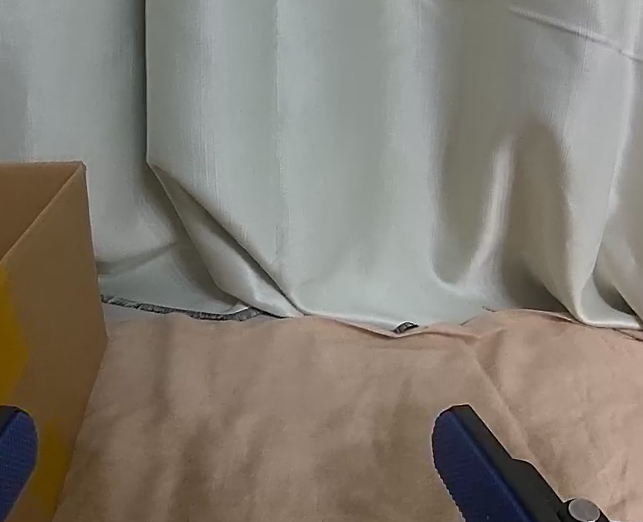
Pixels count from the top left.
| open cardboard box position in the image | (x=62, y=285) |
| the spot at (x=12, y=228)–the spot at (x=223, y=59) distance | 20 cm |
| far object the spot at (x=65, y=178) vs the spot at (x=498, y=230) | the spot at (x=498, y=230) |
